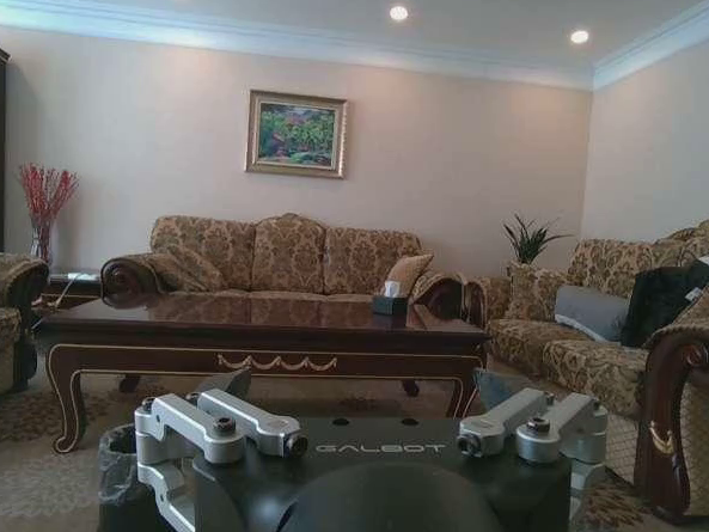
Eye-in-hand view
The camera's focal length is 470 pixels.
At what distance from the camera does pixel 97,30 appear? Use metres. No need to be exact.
approximately 3.5 m
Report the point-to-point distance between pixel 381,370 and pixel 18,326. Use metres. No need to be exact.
approximately 1.6 m
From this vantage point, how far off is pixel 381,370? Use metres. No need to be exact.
approximately 1.9 m
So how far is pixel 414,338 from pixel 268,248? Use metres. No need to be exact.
approximately 1.9 m
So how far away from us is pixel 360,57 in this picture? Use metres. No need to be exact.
approximately 3.8 m
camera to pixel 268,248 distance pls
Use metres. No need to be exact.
approximately 3.5 m
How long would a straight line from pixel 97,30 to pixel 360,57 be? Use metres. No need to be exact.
approximately 2.0 m
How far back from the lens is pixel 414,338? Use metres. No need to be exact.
approximately 1.9 m
